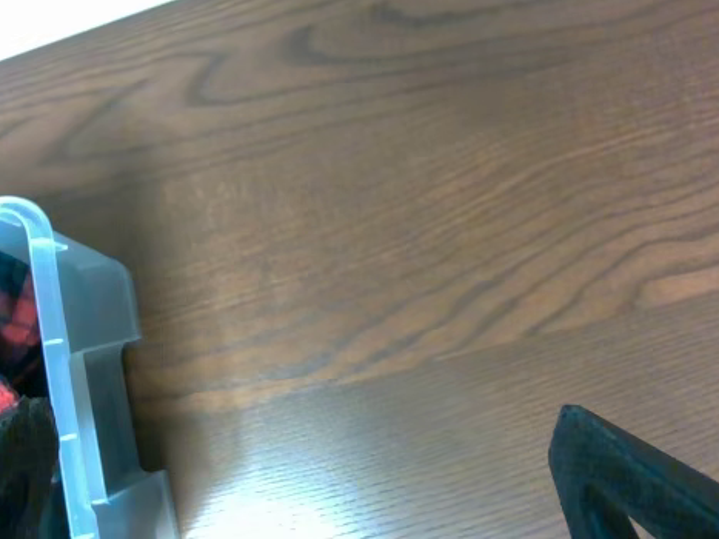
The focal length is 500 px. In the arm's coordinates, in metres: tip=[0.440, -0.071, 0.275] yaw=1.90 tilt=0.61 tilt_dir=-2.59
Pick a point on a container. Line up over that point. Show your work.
Container: pixel (117, 498)
Spot straight below the gripper: (361, 367)
Gap right in the image ~ -0.138 m
Gap up in the image ~ -0.073 m
Image right, in the arm's axes = (cos(yaw), sin(yaw)) = (cos(1.90), sin(1.90)) = (-0.323, 0.946)
Image up, in the arm's axes = (-sin(yaw), cos(yaw)) = (-0.946, -0.323)
Move = gap right * image right + gap up * image up = -0.138 * (-0.323, 0.946) + (-0.073) * (-0.946, -0.323) = (0.114, -0.107) m
New position = tip + move = (0.440, -0.071) + (0.114, -0.107) = (0.554, -0.178) m
Length of the move = sqrt(0.114**2 + (-0.107)**2) = 0.156 m
Lined up before the move (within 0.02 m)? 0.156 >= 0.02, so no
